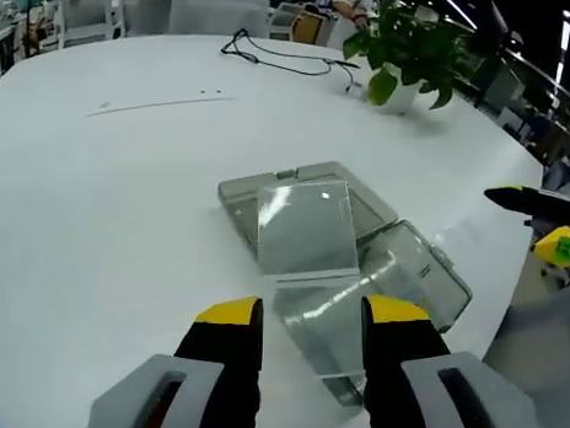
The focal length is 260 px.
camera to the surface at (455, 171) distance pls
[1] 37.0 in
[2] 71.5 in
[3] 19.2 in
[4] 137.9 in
3
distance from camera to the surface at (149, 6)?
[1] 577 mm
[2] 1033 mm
2
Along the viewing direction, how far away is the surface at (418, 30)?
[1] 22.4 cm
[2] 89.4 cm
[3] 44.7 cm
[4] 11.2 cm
3
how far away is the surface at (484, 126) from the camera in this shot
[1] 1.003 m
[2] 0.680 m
1
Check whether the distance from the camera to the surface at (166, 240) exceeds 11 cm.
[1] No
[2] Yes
2
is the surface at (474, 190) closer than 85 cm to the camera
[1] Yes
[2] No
1
